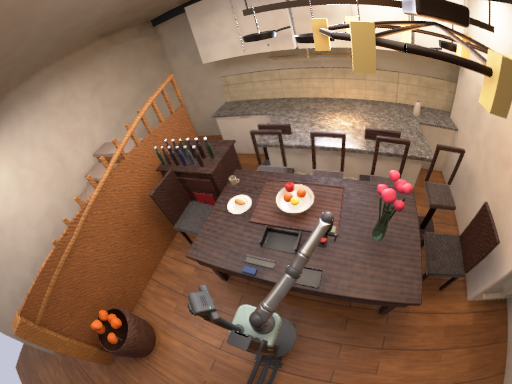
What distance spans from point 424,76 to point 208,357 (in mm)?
4783

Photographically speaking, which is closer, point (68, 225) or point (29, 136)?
point (68, 225)

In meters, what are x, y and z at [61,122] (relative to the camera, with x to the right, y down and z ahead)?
(-2.863, -1.023, 2.118)

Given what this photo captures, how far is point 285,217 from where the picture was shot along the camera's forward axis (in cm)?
196.9

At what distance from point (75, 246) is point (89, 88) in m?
2.489

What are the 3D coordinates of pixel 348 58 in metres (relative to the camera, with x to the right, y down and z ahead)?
(1.463, -2.111, 2.721)

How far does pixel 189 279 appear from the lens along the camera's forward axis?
2.545 meters

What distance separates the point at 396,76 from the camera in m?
2.503

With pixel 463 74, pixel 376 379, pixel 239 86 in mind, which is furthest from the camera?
pixel 239 86

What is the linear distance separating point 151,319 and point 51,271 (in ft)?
4.591

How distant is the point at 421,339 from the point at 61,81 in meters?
5.595

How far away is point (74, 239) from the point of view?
5.222 feet

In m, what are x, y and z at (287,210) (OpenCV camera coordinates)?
(0.295, 0.173, 1.992)

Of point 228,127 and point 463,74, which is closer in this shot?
point 463,74

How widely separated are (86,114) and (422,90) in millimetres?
5363

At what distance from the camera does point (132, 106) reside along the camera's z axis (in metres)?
3.310

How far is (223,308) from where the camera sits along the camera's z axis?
86.56 inches

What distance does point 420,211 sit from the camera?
2404 mm

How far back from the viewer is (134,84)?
322.5 cm

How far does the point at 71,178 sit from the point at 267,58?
378.4cm

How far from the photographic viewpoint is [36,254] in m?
1.853

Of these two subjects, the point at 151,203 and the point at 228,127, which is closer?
the point at 151,203

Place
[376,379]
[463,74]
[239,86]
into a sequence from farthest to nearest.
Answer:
1. [239,86]
2. [463,74]
3. [376,379]
